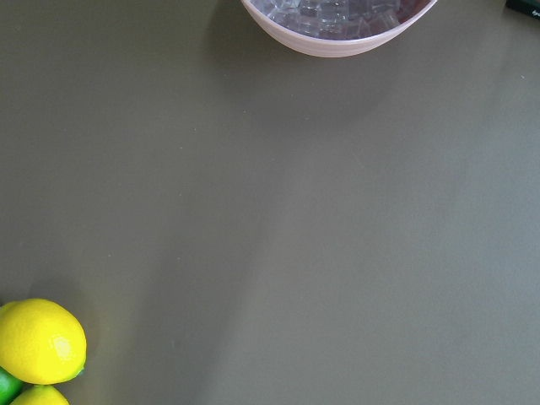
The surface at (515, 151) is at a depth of 0.390 metres.
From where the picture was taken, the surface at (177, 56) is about 0.409 metres away.
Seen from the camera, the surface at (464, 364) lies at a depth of 0.375 metres.
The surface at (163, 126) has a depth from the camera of 0.404 metres.
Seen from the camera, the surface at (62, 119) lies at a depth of 0.408 metres.
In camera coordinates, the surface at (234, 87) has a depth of 0.405 metres.
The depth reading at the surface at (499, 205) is 0.386 metres.
